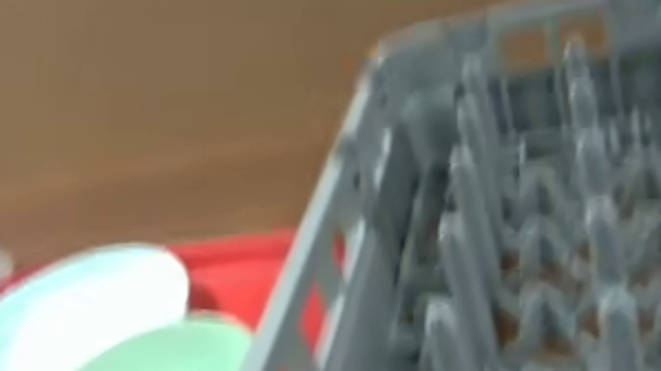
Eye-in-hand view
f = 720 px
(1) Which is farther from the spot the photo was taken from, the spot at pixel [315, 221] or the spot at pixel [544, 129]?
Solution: The farther one is the spot at pixel [544, 129].
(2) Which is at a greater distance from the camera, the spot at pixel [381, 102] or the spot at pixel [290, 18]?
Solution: The spot at pixel [290, 18], by depth.
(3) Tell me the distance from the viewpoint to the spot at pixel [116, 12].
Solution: Maybe 647 millimetres.
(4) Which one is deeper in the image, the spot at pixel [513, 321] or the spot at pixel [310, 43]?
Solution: The spot at pixel [310, 43], it's more distant.
